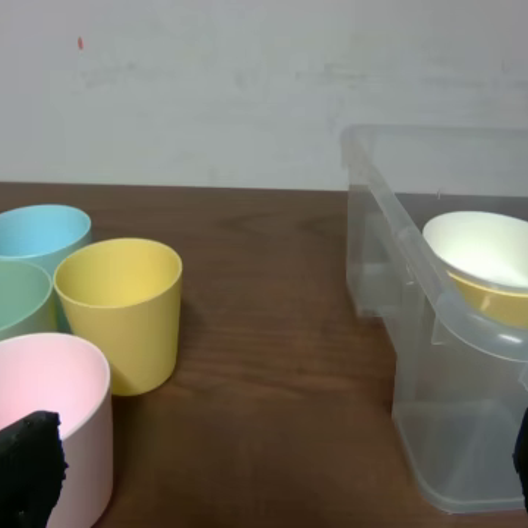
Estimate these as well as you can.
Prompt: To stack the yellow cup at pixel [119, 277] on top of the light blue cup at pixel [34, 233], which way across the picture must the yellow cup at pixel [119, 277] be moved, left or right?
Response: left

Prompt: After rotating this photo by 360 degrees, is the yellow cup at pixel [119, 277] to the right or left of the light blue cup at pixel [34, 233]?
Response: right

